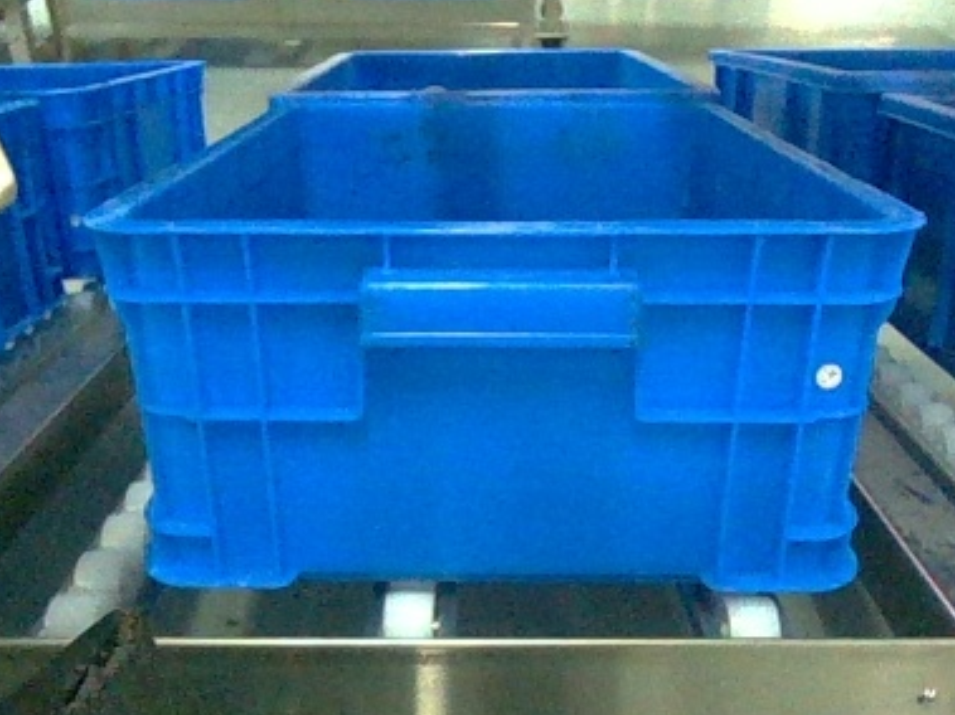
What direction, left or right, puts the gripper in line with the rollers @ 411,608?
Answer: left
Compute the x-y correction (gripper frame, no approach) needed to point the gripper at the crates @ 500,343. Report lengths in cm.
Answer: 0.2 cm left, 9.0 cm down
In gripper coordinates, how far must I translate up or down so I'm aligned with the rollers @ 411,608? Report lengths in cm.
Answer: 21.6 cm down
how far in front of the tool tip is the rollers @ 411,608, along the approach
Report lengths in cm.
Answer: 26.2 cm
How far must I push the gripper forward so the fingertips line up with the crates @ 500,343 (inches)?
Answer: 10.4 in
